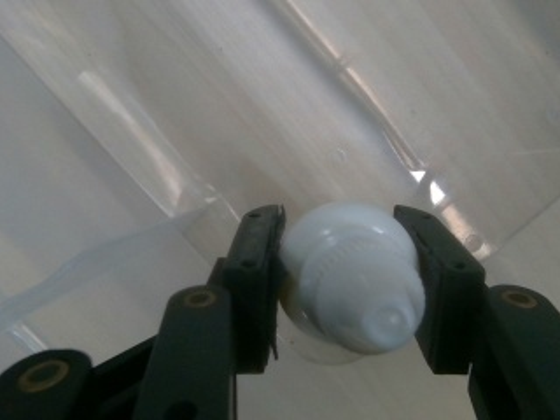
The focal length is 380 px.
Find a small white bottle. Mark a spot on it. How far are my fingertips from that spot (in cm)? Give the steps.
Where the fingertips would meet: pixel (330, 232), depth ≈ 11.2 cm
Small white bottle: pixel (354, 300), depth ≈ 6.7 cm
Forward = object depth - fingertip depth = 6.7 - 11.2 = -4.5 cm
Right of the fingertips ≈ 0.1 cm
Down from the fingertips ≈ 0.9 cm
Distance = √(forward² + right² + down²) = √((-4.5)² + 0.1² + 0.9²) = 4.6 cm
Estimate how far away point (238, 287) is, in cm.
7.4
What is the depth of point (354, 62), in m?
0.15
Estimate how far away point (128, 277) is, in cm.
16.0
